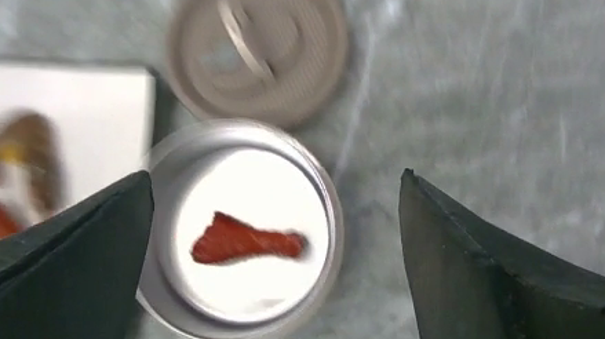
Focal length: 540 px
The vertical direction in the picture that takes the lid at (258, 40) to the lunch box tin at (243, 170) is down.
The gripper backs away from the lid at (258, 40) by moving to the right.
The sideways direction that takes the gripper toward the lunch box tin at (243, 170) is left.
